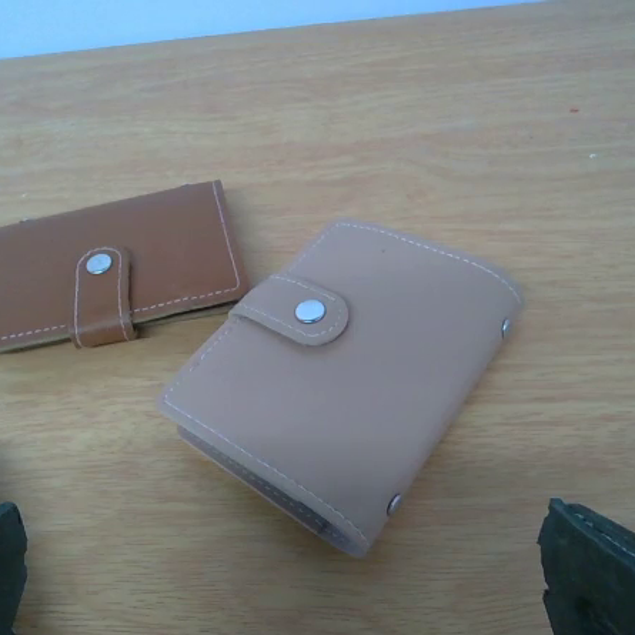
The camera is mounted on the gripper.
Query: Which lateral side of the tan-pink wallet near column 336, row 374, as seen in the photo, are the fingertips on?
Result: Left
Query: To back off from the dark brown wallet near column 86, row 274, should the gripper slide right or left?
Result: Right
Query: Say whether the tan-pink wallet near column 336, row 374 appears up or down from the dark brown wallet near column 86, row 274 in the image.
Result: Down
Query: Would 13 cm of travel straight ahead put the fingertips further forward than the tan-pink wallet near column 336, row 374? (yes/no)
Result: Yes
